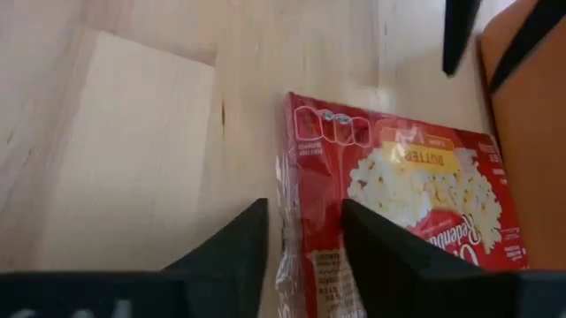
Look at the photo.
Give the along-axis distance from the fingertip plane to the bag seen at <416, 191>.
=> Ignoring sideways offset, the bag seen at <416, 191> is ahead of the fingertips along the gripper's axis by 2.3cm.
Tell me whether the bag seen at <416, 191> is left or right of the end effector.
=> With the gripper as reference, the bag seen at <416, 191> sits to the right.
